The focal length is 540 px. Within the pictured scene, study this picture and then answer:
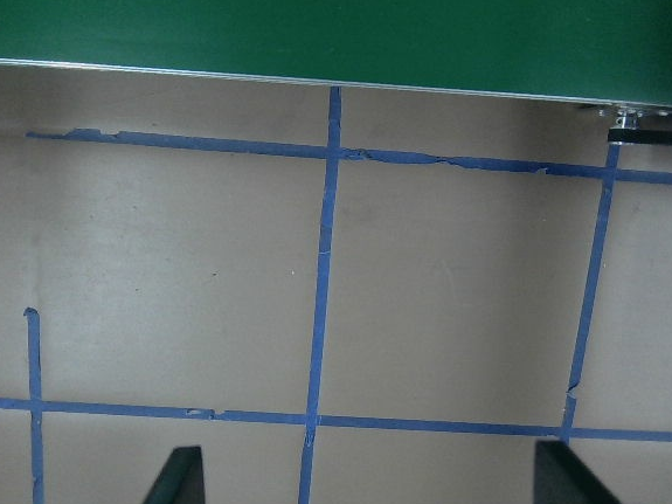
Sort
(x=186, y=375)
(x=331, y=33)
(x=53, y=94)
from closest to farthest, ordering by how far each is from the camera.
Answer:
1. (x=331, y=33)
2. (x=53, y=94)
3. (x=186, y=375)

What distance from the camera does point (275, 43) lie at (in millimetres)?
368

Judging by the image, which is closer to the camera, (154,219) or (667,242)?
(154,219)

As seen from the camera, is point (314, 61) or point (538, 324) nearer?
point (314, 61)

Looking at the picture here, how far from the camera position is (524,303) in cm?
48.7

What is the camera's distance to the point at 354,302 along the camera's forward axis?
0.478 m

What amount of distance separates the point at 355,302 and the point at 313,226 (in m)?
0.077

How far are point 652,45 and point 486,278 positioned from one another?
21.4 cm

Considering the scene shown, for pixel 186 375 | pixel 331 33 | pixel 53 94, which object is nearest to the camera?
pixel 331 33

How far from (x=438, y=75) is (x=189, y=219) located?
230mm

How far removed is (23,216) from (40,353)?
121 millimetres

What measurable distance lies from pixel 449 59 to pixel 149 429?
0.401 metres

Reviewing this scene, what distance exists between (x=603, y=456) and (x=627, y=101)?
333 millimetres

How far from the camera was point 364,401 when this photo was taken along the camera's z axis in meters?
0.496

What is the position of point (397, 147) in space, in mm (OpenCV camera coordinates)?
(52, -87, 457)

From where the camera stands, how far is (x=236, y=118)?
44.5 centimetres

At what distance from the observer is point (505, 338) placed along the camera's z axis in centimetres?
49.2

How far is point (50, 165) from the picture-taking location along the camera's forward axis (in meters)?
0.443

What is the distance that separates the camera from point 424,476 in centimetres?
51.3

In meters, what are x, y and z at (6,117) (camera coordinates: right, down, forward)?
(-0.266, -0.109, 0.434)

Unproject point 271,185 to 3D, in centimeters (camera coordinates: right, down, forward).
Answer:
(-5.4, -5.6, 45.6)

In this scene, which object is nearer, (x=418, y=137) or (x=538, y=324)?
(x=418, y=137)

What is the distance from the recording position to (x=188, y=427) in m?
0.491
